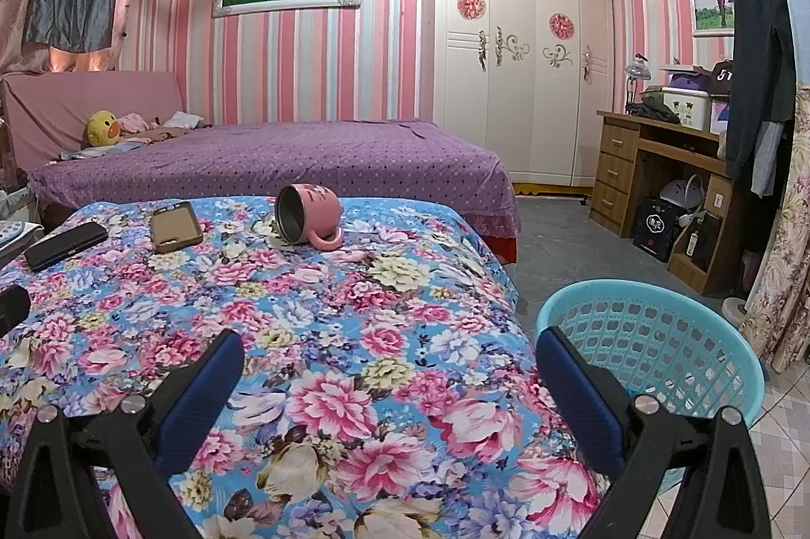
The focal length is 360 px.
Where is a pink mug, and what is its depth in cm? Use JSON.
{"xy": [308, 212], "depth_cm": 42.2}
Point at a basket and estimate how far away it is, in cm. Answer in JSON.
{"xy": [668, 347], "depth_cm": 30.6}
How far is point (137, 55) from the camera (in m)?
2.073
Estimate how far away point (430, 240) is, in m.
0.457
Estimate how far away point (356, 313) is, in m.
0.315
